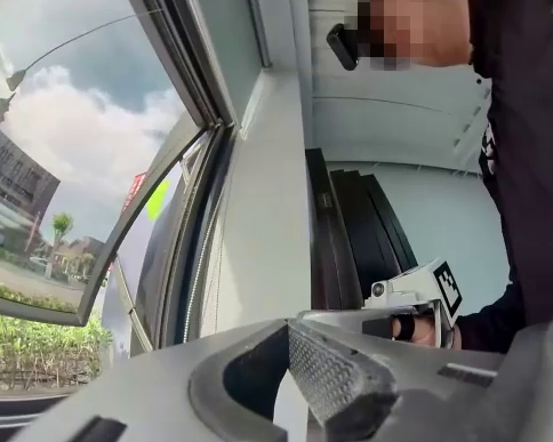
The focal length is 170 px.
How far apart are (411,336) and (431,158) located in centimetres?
231.2

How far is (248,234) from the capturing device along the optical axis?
412mm

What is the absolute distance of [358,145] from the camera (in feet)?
5.37

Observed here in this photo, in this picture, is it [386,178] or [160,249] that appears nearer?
[160,249]

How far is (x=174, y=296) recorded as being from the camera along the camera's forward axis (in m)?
0.31

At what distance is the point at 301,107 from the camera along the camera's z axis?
64.6 centimetres

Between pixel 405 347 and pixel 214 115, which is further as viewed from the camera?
pixel 214 115

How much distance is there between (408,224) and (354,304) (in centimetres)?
149.5

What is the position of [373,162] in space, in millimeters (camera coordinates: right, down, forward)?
(1079, -678, 1760)

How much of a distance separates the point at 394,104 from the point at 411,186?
0.86 metres

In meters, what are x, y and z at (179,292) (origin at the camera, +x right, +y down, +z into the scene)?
(-0.212, 0.153, 0.328)

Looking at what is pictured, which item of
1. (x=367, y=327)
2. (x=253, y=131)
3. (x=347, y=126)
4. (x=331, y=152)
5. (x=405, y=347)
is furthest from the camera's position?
(x=331, y=152)

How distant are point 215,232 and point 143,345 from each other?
1.044 feet

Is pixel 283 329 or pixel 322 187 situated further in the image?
pixel 322 187

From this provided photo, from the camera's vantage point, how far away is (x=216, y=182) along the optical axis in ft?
1.56

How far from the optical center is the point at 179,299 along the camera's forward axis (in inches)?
12.71

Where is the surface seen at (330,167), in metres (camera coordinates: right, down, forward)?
(0.587, -0.595, 1.810)

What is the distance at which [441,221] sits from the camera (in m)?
1.33

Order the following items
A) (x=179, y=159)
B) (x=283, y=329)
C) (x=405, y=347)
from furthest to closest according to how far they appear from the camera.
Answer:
(x=179, y=159) → (x=283, y=329) → (x=405, y=347)

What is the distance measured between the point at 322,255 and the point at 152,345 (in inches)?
17.50

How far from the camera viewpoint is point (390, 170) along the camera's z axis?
169.5cm

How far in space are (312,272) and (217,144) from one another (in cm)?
48.0

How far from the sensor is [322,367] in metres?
0.07
